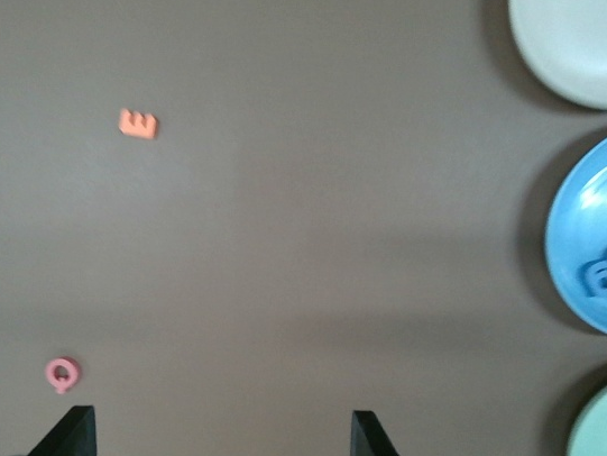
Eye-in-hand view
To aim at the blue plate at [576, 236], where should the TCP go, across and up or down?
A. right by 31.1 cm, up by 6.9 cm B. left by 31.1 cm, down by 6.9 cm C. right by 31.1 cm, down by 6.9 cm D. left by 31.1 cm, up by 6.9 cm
A

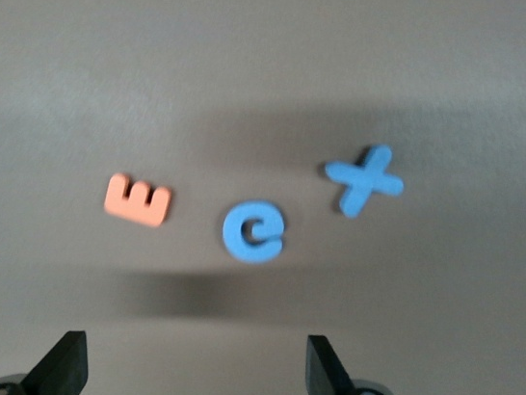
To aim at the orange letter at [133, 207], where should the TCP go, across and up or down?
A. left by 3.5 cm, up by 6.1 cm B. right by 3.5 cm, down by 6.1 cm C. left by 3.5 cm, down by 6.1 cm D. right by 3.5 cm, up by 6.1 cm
A

